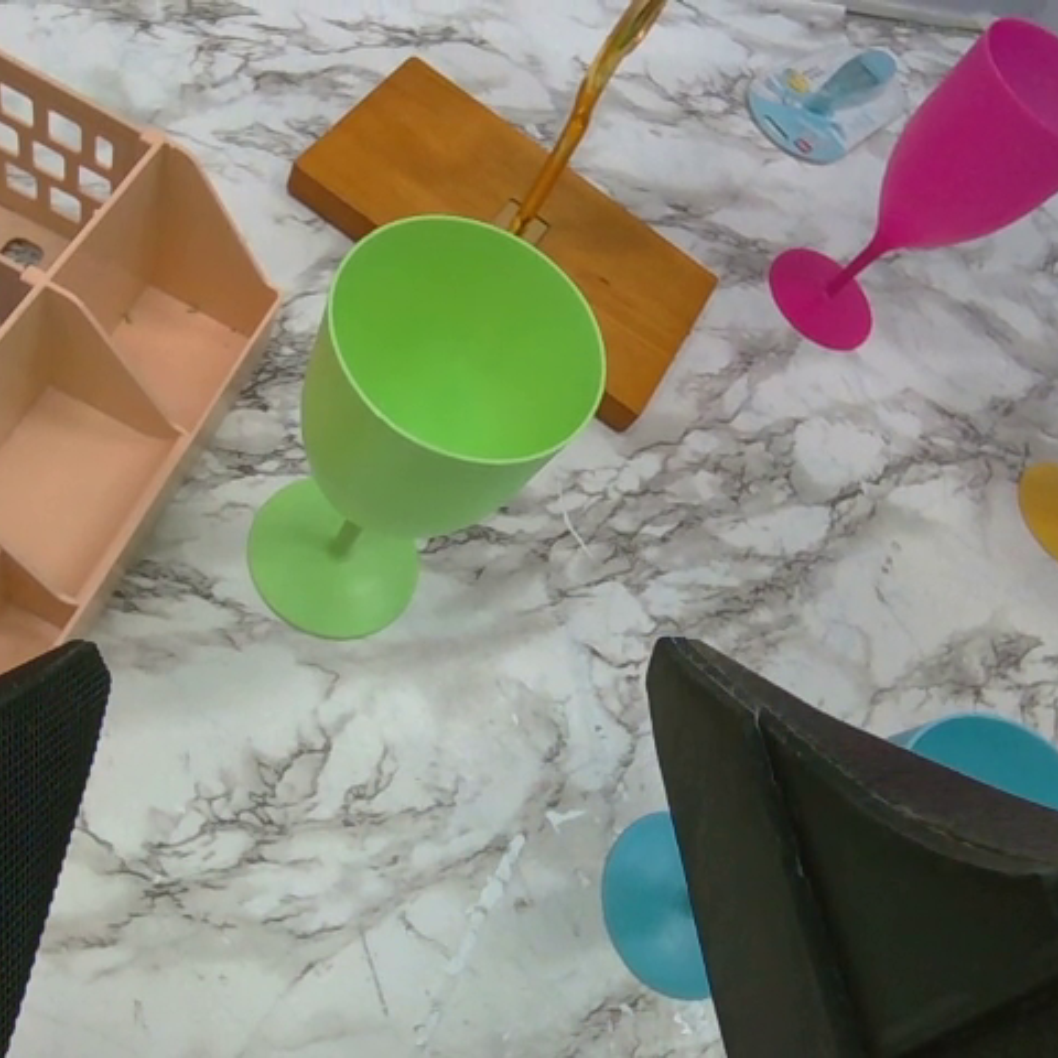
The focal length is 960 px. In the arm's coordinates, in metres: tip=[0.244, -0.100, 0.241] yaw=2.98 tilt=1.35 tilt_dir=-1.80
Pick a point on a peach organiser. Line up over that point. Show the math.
Peach organiser: pixel (18, 230)
Spot straight below the gripper: (203, 863)
Offset right in the image ≈ -0.107 m
Offset up in the image ≈ 0.261 m
Image right, in the arm's axes = (cos(yaw), sin(yaw)) = (cos(2.98), sin(2.98)) = (-0.987, 0.161)
Image up, in the arm's axes = (-sin(yaw), cos(yaw)) = (-0.161, -0.987)
Move = offset right · image right + offset up · image up = -0.107 · (-0.987, 0.161) + 0.261 · (-0.161, -0.987) = (0.064, -0.275) m
Goal = tip + move = (0.244, -0.100) + (0.064, -0.275) = (0.308, -0.375) m
Length of the move = √(0.064² + (-0.275)²) = 0.282 m
Lined up before moving (within 0.02 m)? 0.282 ≥ 0.02, so no
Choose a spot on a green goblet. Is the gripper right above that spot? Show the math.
Green goblet: pixel (455, 386)
Spot straight below the gripper: (203, 863)
Offset right in the image ≈ 0.060 m
Offset up in the image ≈ 0.147 m
Image right, in the arm's axes = (cos(yaw), sin(yaw)) = (cos(2.98), sin(2.98)) = (-0.987, 0.161)
Image up, in the arm's axes = (-sin(yaw), cos(yaw)) = (-0.161, -0.987)
Move = offset right · image right + offset up · image up = 0.060 · (-0.987, 0.161) + 0.147 · (-0.161, -0.987) = (-0.083, -0.135) m
Goal = tip + move = (0.244, -0.100) + (-0.083, -0.135) = (0.161, -0.235) m
Length of the move = √((-0.083)² + (-0.135)²) = 0.158 m
Lined up (within 0.02 m)? 0.158 ≥ 0.02, so no
